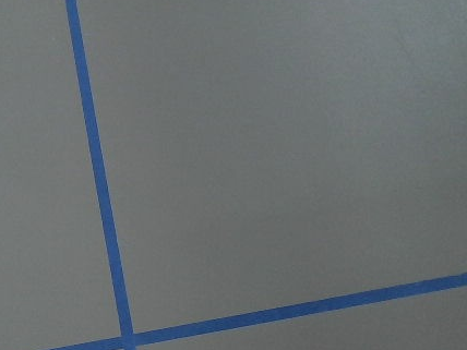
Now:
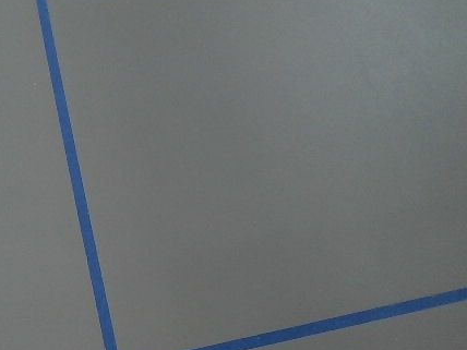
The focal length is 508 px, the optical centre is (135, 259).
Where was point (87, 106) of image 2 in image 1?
[108, 64]
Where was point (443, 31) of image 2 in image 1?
out of view
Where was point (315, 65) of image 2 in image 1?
[349, 30]
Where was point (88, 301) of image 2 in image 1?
[103, 266]
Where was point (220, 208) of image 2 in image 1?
[243, 176]
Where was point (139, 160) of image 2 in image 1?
[160, 123]
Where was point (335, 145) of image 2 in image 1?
[366, 114]
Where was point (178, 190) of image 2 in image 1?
[200, 155]
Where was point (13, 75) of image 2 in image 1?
[31, 29]
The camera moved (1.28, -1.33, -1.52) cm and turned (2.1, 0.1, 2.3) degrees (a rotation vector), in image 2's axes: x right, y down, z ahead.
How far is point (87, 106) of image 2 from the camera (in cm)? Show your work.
In image 1: (108, 64)
Lens distortion: small
Without the rotation = (108, 64) rotated by (-2.1, -0.1, -2.3) degrees = (100, 86)
Shift in y = 86 − 106 = -20 px
Pixels from centre = 86 − 259 = -173 px
Depth = (focal length × move down − pixels from centre × move ahead) ÷ shift = (508 × (-1.33) − (-173) × (-1.52)) ÷ (-20) = (-675.64 − 262.96) ÷ (-20) = -938.6 ÷ (-20) = 46.9 cm
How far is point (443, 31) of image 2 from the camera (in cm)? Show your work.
In image 1: out of view, so can't triangulate
Depth by eye ≈ 46.5 cm
